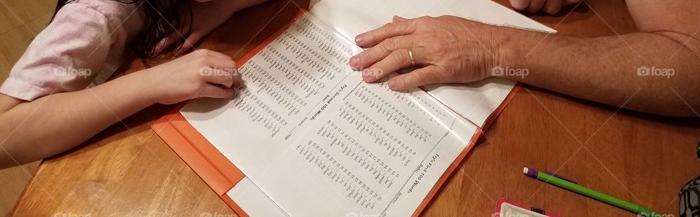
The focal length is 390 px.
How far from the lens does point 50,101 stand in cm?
64

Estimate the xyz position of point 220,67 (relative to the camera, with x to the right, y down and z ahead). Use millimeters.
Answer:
(-226, -72, 688)

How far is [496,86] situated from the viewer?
28.8 inches

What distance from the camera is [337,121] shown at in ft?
2.23

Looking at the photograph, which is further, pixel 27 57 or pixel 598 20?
pixel 598 20

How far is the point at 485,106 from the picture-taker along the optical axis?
0.69m

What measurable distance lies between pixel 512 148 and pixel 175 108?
583mm

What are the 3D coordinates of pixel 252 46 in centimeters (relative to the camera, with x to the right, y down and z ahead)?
(-19, -12, 78)

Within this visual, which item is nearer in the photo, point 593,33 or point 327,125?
point 327,125

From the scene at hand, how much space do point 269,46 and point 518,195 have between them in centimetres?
52

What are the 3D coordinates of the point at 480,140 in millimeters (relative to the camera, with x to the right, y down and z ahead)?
(222, 55, 669)

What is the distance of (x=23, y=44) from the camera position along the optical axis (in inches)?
56.7

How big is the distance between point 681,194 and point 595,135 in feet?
0.46

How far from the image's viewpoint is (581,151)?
2.15ft

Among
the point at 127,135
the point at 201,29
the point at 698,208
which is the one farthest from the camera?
the point at 201,29

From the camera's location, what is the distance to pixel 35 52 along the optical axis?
0.64 metres

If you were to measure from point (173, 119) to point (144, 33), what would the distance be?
0.22 metres

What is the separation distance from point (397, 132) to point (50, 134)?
1.82ft

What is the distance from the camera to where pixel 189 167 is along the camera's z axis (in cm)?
63

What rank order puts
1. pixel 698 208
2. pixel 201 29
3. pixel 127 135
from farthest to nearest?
pixel 201 29 > pixel 127 135 > pixel 698 208

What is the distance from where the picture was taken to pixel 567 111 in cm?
70

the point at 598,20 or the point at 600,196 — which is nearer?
the point at 600,196

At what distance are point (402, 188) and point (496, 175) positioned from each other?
0.51ft
